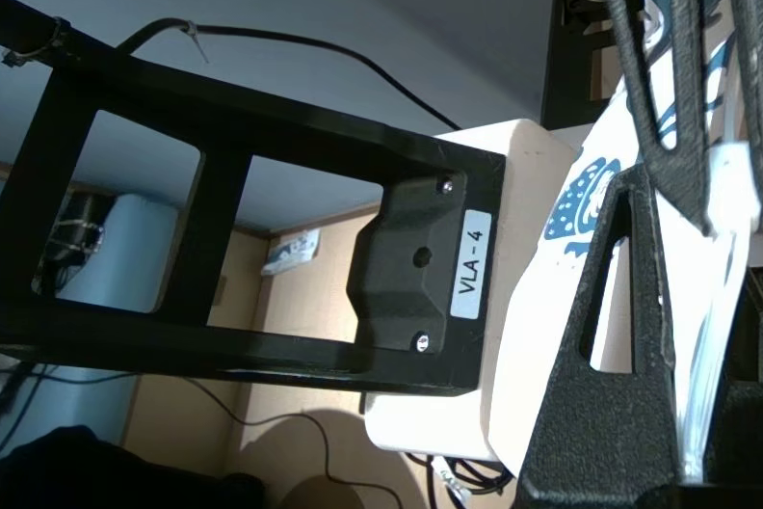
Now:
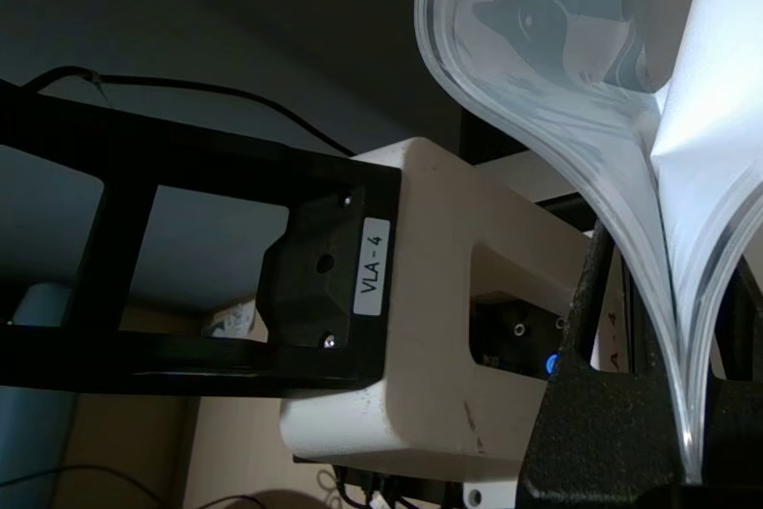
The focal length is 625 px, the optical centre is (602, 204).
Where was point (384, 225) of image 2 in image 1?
[486, 218]
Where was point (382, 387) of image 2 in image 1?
[477, 398]
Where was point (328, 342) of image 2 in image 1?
[422, 343]
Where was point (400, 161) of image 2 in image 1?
[505, 147]
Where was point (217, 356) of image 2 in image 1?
[312, 358]
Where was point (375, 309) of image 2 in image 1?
[472, 312]
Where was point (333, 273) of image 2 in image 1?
[431, 269]
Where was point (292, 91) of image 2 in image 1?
[370, 29]
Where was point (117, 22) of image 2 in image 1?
out of view
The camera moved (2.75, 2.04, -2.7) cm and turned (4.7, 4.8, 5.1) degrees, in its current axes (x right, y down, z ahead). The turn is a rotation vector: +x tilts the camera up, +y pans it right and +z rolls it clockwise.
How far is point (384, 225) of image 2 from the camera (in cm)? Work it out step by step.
Same point in image 1: (486, 218)
Lens distortion: small
Without the rotation = (486, 218) rotated by (-4.7, -4.8, -5.1) degrees = (434, 283)
Disparity in y = 283 − 225 = 58 px
Pixels from centre = 283 − 204 = 79 px
Depth = (focal length × move down − pixels from centre × move ahead) / disparity = (625 × 2.04 − 79 × (-2.7)) / 58 = (1275 − (-213.3)) / 58 = 1488.3 / 58 = 25.7 cm
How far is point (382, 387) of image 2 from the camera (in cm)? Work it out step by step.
Same point in image 1: (477, 398)
Lens distortion: small
Without the rotation = (477, 398) rotated by (-4.7, -4.8, -5.1) degrees = (438, 474)
Disparity in y = 474 − 387 = 87 px
Pixels from centre = 474 − 204 = 270 px
Depth = (focal length × move down − pixels from centre × move ahead) / disparity = (625 × 2.04 − 270 × (-2.7)) / 87 = (1275 − (-729)) / 87 = 2004 / 87 = 23.0 cm
